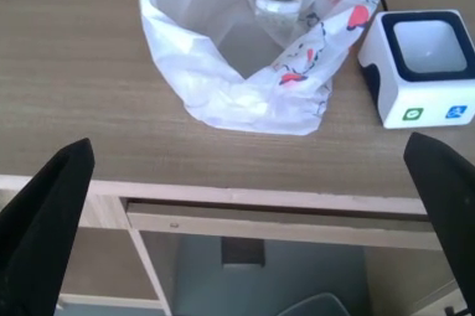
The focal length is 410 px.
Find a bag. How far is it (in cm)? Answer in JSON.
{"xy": [238, 81], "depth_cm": 35.9}
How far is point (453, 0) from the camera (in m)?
0.55
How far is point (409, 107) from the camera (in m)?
0.40
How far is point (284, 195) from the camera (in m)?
0.39
